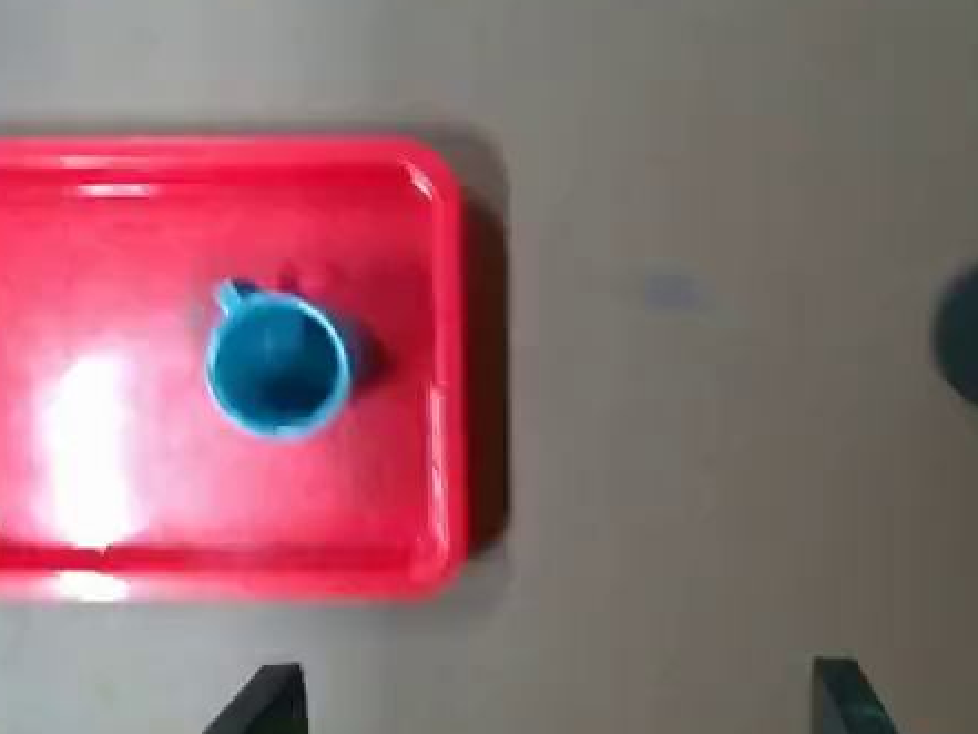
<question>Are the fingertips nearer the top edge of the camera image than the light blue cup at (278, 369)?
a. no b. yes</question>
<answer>a.</answer>
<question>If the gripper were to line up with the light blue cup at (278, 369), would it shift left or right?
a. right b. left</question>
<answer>b.</answer>
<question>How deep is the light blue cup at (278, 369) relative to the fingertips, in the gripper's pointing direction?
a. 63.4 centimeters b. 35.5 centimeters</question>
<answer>b.</answer>
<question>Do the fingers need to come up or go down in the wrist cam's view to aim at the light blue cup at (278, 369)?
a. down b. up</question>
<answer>b.</answer>
